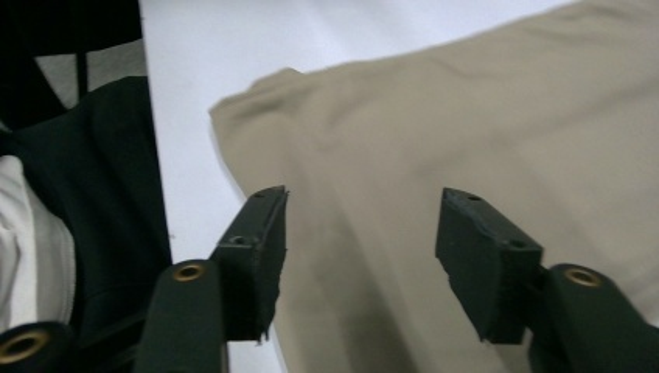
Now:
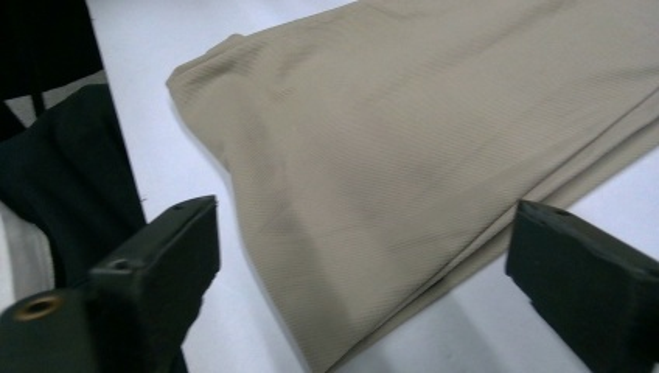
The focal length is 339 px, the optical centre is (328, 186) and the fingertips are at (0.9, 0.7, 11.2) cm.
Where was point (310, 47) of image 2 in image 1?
[365, 97]
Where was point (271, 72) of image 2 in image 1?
[320, 118]
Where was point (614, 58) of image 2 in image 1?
out of view
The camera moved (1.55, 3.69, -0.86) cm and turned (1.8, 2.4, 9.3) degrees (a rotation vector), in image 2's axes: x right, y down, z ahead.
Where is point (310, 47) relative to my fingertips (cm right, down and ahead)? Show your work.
Same point in image 1: (365, 97)
Lens distortion: small
Without the rotation = (365, 97) rotated by (-1.8, -2.4, -9.3) degrees = (337, 105)
Disparity in y = 105 - 47 = 58 px
Pixels from centre = 105 - 186 = -81 px
Depth = (focal length * move down - pixels from centre * move ahead) / disparity = (339 * 3.69 - (-81) * (-0.86)) / 58 = (1250.91 - 69.66) / 58 = 1181.25 / 58 = 20.4 cm
Right of the camera = (x - centre x) * depth / focal length = (310 - 328) * 20.4 / 339 = -1.1 cm
Down from the camera = (y - centre y) * depth / focal length = (47 - 186) * 20.4 / 339 = -8.4 cm
Offset = (right, down, depth) - fingertips = (-1.1, -8.4, 20.4) - (0.9, 0.7, 11.2) = (-2.0, -9.1, 9.2) cm
Between the fingers? no
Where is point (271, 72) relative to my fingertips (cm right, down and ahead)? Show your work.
Same point in image 1: (320, 118)
Lens distortion: small
Without the rotation = (320, 118) rotated by (-1.8, -2.4, -9.3) degrees = (296, 132)
Disparity in y = 132 - 72 = 60 px
Pixels from centre = 132 - 186 = -54 px
Depth = (focal length * move down - pixels from centre * move ahead) / disparity = (339 * 3.69 - (-54) * (-0.86)) / 60 = (1250.91 - 46.44) / 60 = 1204.47 / 60 = 20.1 cm
Right of the camera = (x - centre x) * depth / focal length = (271 - 328) * 20.1 / 339 = -3.4 cm
Down from the camera = (y - centre y) * depth / focal length = (72 - 186) * 20.1 / 339 = -6.8 cm
Offset = (right, down, depth) - fingertips = (-3.4, -6.8, 20.1) - (0.9, 0.7, 11.2) = (-4.3, -7.5, 8.9) cm
Between the fingers? no
